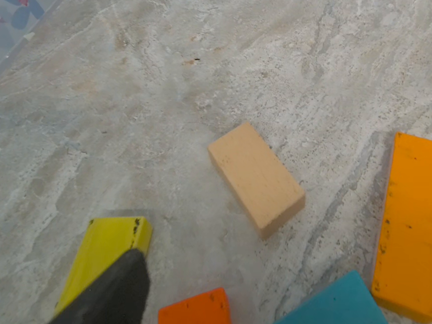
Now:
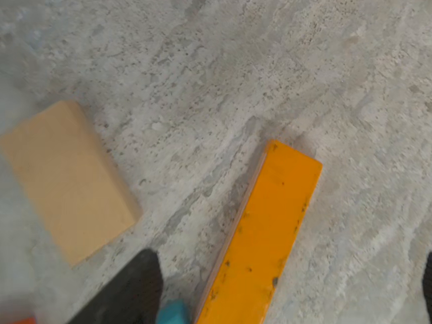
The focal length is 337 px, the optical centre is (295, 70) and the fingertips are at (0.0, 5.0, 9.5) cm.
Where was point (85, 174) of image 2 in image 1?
[265, 161]
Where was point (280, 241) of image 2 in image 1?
[429, 201]
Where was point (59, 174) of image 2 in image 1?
[248, 163]
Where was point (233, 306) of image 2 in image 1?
[404, 262]
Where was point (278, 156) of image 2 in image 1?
[403, 141]
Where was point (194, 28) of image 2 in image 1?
[319, 86]
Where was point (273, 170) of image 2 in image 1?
[403, 150]
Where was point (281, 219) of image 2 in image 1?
[424, 185]
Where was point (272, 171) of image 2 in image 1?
[402, 150]
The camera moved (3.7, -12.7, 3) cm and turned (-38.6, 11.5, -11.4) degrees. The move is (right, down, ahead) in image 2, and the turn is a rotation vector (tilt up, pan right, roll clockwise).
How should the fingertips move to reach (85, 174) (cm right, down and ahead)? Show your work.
Same point in image 1: (265, 161)
Lens distortion: small
With the camera's turn undone = (265, 161) rotated by (38.6, -11.5, 11.4) degrees = (194, -94)
Shift in y = -94 - 174 = -268 px
Pixels from centre = -94 - 70 = -164 px
Depth = (focal length * move down - pixels from centre * move ahead) / shift = (337 * (-12.7) - (-164) * 3) / (-268) = (-4279.9 - (-492)) / (-268) = -3787.9 / (-268) = 14.1 cm
Right of the camera ~ -8.8 cm
Down from the camera ~ 4.1 cm
From the fingertips = (right, down, depth) - fingertips = (-8.8, 4.1, 14.1) - (0.0, 5.0, 9.5) = (-8.8, -0.9, 4.6) cm
Between the fingers? no
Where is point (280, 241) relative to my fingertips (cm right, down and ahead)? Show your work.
Same point in image 1: (429, 201)
Lens distortion: small
With the camera's turn undone = (429, 201) rotated by (38.6, -11.5, 11.4) degrees = (347, -20)
Shift in y = -20 - 241 = -261 px
Pixels from centre = -20 - 70 = -90 px
Depth = (focal length * move down - pixels from centre * move ahead) / shift = (337 * (-12.7) - (-90) * 3) / (-261) = (-4279.9 - (-270)) / (-261) = -4009.9 / (-261) = 15.4 cm
Right of the camera ~ -0.7 cm
Down from the camera ~ 7.3 cm
From the fingertips = (right, down, depth) - fingertips = (-0.7, 7.3, 15.4) - (0.0, 5.0, 9.5) = (-0.7, 2.3, 5.9) cm
Between the fingers? no
